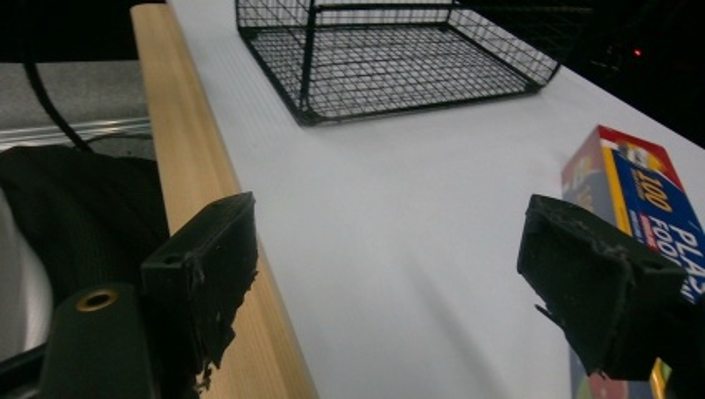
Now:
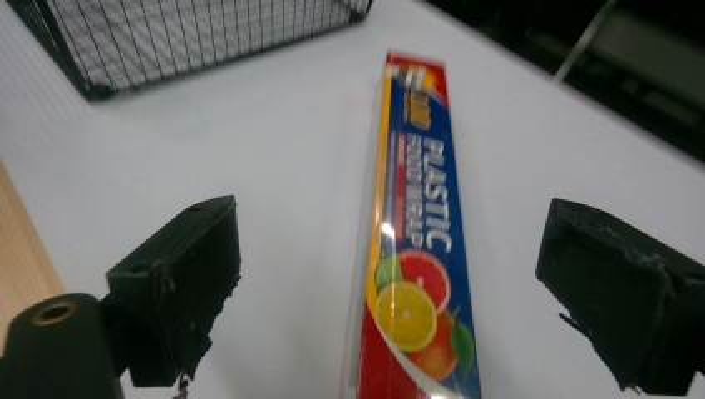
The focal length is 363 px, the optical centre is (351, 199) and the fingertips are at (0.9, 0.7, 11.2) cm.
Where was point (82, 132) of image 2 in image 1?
[293, 150]
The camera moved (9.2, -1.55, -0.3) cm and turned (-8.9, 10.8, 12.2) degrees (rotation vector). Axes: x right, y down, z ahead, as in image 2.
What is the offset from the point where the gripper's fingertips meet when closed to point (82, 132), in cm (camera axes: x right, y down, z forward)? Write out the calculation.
Same point in image 1: (293, 150)
Lens distortion: small
Without the rotation = (293, 150) rotated by (8.9, -10.8, -12.2) degrees = (201, 109)
Disparity in x = 201 - 82 = 119 px
Pixels from centre = 201 - 351 = -150 px
Depth = (focal length · move right - pixels from centre · move ahead) / disparity = (363 · 9.2 - (-150) · (-0.3)) / 119 = (3339.6 - 45) / 119 = 3294.6 / 119 = 27.7 cm
Right of the camera ≈ -20.8 cm
Down from the camera ≈ -5.2 cm
From the fingertips = (right, down, depth) - fingertips = (-20.8, -5.2, 27.7) - (0.9, 0.7, 11.2) = (-21.7, -5.9, 16.5) cm
Would the fingertips close on that exact spot? no
